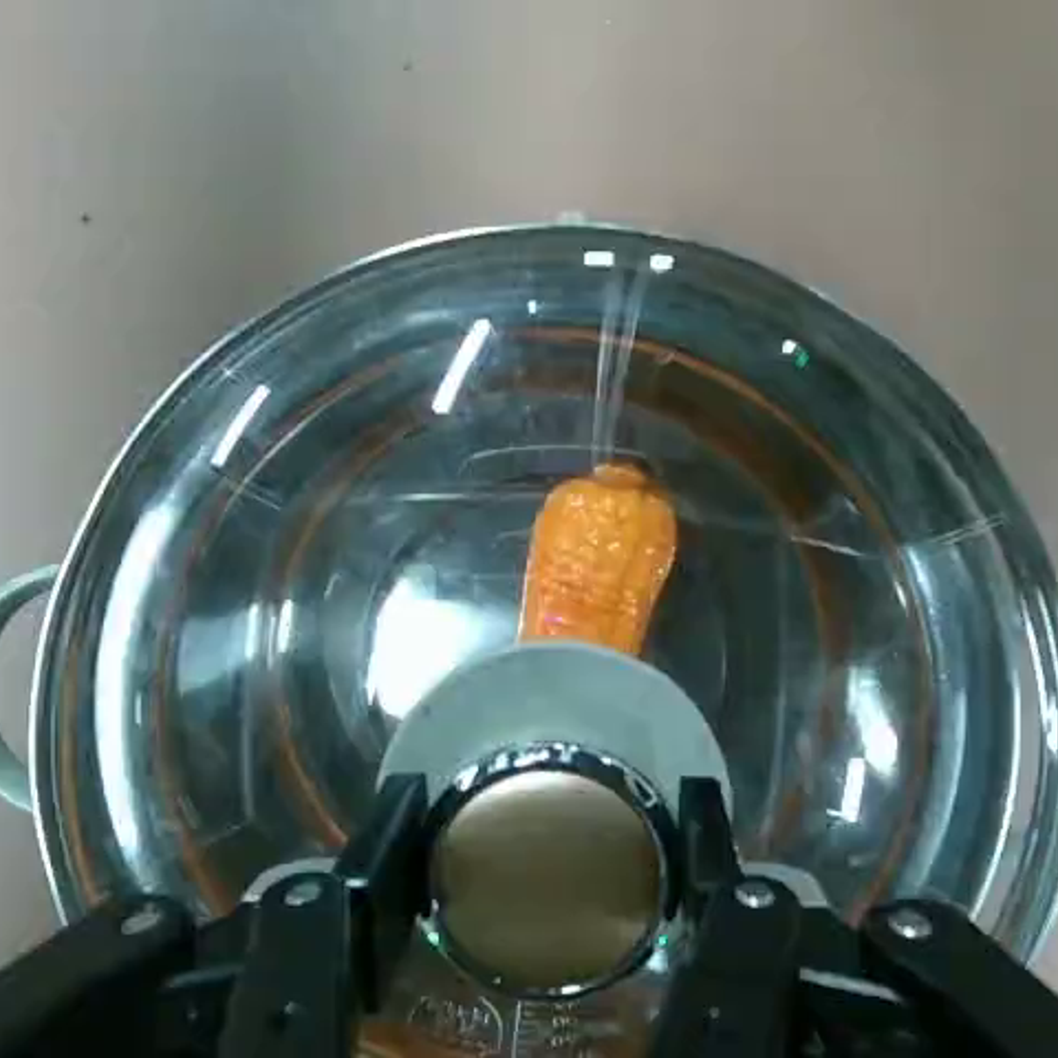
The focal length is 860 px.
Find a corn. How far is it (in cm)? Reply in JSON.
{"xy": [605, 527], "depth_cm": 26.1}
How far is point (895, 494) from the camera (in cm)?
23.3
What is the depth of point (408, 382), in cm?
23.7
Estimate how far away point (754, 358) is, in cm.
23.0
